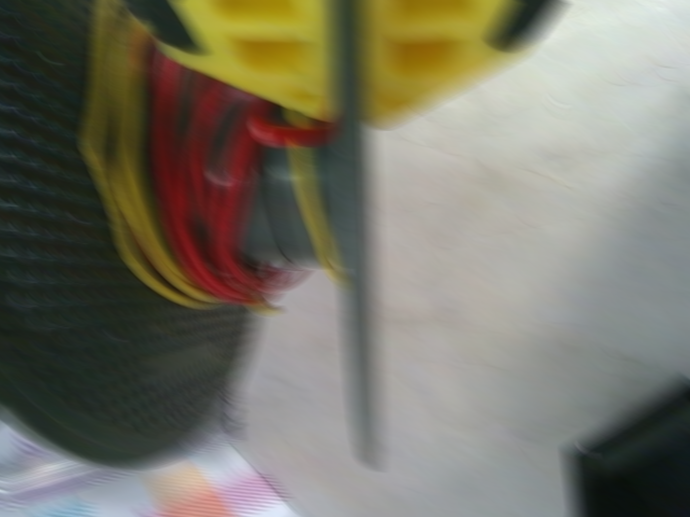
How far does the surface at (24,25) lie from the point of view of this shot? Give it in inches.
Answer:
~3.6 in
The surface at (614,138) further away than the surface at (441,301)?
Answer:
no
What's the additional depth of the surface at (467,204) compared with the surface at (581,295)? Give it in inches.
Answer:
~3.1 in
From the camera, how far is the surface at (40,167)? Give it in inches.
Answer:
~3.6 in
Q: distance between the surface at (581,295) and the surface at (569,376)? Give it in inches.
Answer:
~2.5 in
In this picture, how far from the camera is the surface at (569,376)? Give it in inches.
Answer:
~12.7 in
